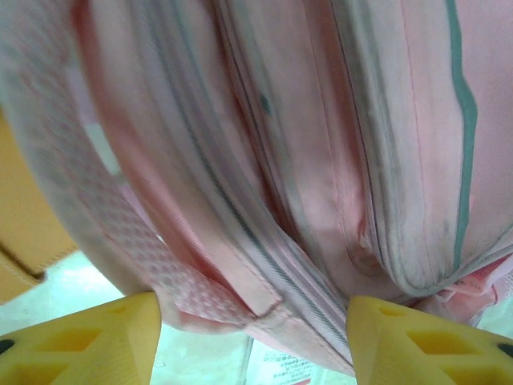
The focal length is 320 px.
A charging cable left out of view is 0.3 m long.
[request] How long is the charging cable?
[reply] 0.3 m
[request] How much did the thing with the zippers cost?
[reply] The photo can't tell that.
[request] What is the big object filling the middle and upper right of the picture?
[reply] It is a pink backpack with zippers and a padded mesh strap.
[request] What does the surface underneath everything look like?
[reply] It is a pale, whitish-green, shiny surface.
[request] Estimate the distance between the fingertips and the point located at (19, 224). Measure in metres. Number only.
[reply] 0.122
